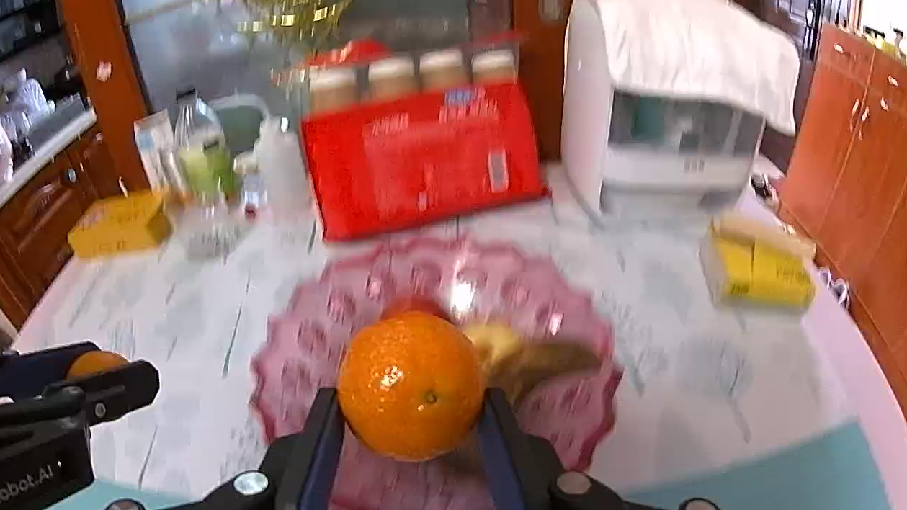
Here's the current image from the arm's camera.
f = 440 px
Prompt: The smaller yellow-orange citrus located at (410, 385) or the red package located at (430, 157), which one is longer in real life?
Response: The red package.

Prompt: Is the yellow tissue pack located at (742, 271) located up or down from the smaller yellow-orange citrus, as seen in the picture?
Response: Up.

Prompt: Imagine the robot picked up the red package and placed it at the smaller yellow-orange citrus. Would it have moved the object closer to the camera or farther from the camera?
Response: Closer.

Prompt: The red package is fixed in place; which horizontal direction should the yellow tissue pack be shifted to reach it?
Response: Left.

